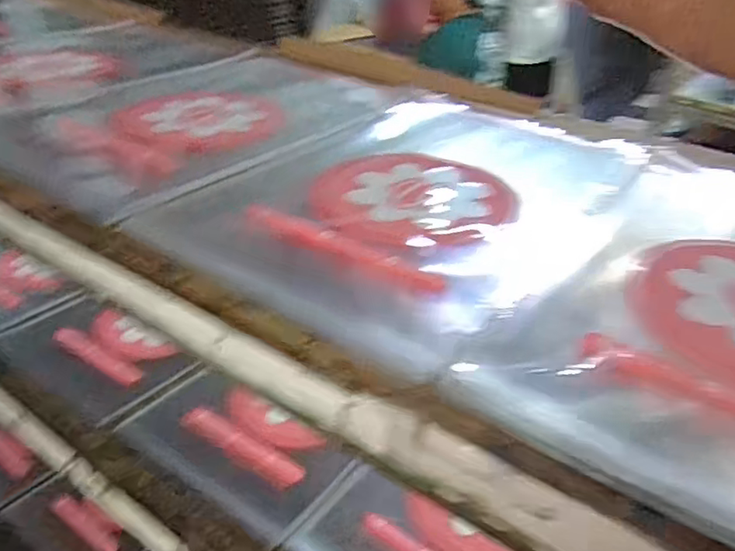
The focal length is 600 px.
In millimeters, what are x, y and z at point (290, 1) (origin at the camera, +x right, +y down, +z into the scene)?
(-330, -1185, 2613)

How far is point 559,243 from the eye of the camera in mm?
418

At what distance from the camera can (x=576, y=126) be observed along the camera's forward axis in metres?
0.626

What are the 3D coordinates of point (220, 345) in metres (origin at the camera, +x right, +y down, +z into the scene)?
(-0.079, 0.038, 0.326)

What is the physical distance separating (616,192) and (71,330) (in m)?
0.748

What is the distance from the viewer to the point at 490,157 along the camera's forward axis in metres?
0.566

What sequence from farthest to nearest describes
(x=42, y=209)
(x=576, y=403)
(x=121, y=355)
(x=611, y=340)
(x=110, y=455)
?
(x=121, y=355), (x=110, y=455), (x=42, y=209), (x=611, y=340), (x=576, y=403)

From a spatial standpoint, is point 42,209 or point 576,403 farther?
point 42,209

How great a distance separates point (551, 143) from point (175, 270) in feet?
1.265

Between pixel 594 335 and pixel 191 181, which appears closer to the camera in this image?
pixel 594 335

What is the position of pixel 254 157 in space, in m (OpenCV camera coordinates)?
(-0.099, -0.104, 0.531)

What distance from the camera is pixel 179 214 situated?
0.438 m

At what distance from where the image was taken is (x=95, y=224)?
1.375 feet

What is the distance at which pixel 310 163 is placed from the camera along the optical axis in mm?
527

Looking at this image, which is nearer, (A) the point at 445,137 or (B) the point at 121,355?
(A) the point at 445,137

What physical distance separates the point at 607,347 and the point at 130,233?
1.024 feet

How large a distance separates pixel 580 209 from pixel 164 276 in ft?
1.064

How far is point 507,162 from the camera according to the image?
1.835 feet

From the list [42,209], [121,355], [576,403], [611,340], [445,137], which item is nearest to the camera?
[576,403]

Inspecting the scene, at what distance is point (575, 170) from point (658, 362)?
0.271 metres

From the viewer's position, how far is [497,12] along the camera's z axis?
215.8 centimetres

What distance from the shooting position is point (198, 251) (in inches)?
15.76

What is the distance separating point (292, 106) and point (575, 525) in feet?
1.708
